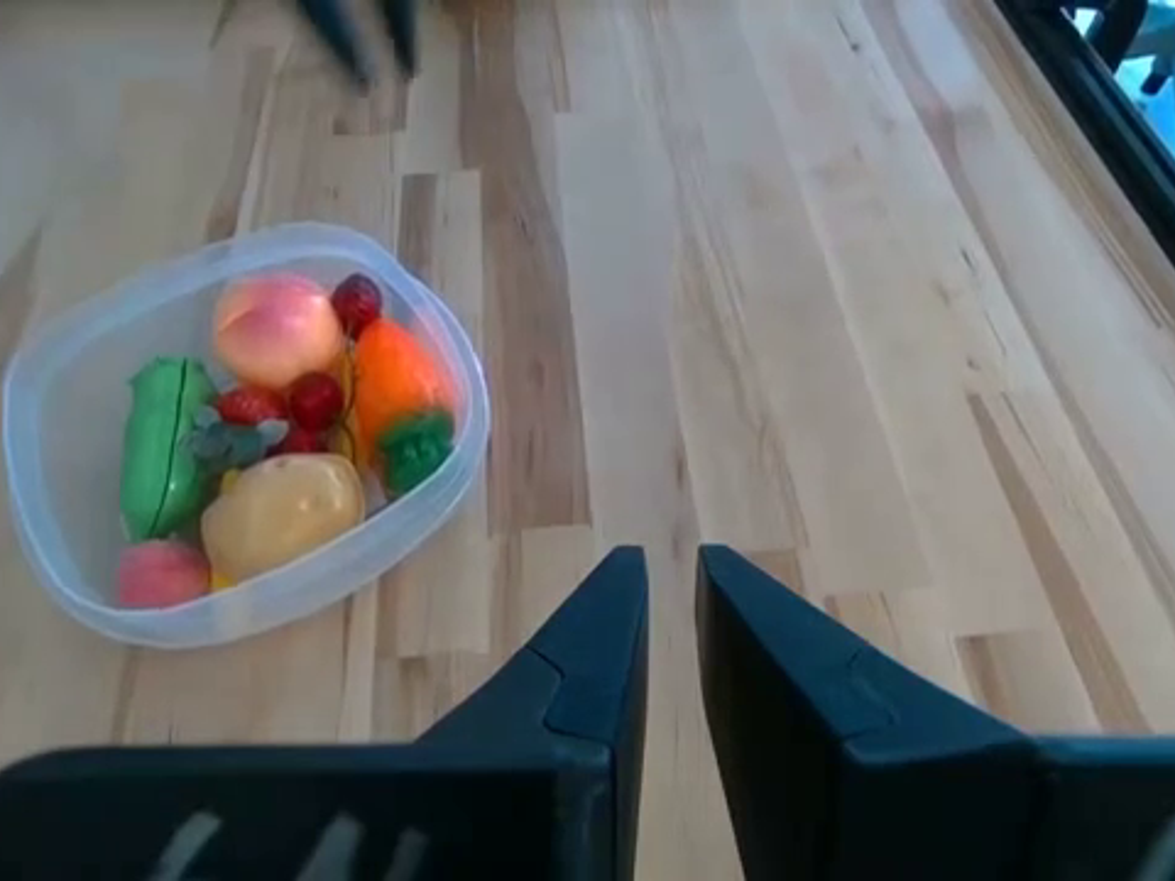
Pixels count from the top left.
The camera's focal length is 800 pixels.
Measured in 3D, the distance from the green pod @ (167, 485) to the pink ball @ (162, 571) is 37 mm.
Looking through the camera, the green pod @ (167, 485) is about 306 mm away.
Measured across, the peach-pink fruit @ (277, 326) comes to 52 mm.
Judging by eye, the peach-pink fruit @ (277, 326) is 332 mm from the camera.
